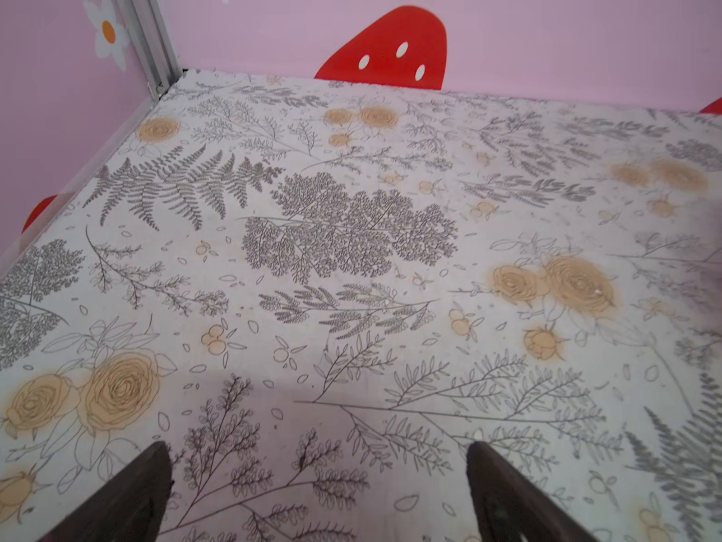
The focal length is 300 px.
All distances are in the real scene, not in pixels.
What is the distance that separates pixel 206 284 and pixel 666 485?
24.0 cm

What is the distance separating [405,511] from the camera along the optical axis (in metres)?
0.126

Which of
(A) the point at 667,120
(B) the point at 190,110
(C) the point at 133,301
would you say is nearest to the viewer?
(C) the point at 133,301

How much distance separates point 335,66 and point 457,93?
133mm

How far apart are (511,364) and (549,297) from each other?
52 mm

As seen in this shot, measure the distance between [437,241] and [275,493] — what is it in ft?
0.537

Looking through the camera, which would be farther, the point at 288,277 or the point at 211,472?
the point at 288,277

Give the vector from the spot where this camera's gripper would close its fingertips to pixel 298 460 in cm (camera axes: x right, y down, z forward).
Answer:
(-1.6, 2.6, 3.9)

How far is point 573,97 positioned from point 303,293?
0.339 metres

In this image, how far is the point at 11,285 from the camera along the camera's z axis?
0.536 ft

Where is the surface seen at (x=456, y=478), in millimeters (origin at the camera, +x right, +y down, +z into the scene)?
(40, 84, 135)

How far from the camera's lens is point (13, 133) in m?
0.233

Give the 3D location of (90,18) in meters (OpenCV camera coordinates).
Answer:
(-0.276, -0.241, 0.282)

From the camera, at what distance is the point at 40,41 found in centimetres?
26.1

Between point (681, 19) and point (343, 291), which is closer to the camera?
point (343, 291)

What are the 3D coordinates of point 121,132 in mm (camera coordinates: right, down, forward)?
(-224, -121, 261)

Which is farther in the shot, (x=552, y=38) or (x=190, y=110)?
(x=552, y=38)

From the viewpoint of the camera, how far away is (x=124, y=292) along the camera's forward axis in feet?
0.551

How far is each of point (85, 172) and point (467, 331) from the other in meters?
0.309

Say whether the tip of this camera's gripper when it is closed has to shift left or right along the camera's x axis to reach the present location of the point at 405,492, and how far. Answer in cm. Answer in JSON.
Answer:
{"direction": "right", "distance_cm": 3.0}

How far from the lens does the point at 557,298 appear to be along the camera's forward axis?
195 mm

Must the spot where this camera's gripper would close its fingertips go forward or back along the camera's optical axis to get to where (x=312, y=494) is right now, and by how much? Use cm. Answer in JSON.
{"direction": "forward", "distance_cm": 3.3}

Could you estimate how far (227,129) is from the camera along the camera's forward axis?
0.879ft

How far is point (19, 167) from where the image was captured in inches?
8.68

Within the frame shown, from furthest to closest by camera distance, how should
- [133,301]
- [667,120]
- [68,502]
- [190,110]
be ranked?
[667,120]
[190,110]
[133,301]
[68,502]

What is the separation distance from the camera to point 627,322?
190mm

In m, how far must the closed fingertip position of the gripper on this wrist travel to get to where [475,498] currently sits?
0.047
